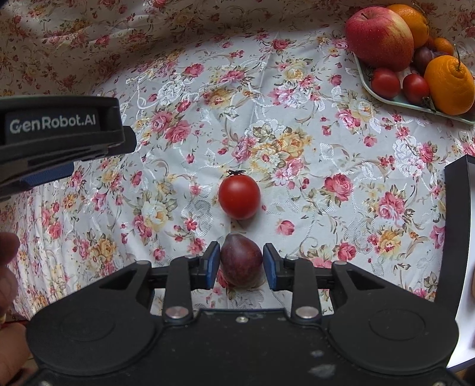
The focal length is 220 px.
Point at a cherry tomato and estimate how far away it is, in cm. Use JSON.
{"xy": [238, 193], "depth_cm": 16.6}
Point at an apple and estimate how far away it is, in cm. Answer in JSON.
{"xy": [378, 35], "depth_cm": 13.7}
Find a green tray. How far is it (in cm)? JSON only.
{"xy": [400, 101], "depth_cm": 17.7}
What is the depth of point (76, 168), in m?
0.24
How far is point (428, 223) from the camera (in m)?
0.15
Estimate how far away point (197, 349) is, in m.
0.04
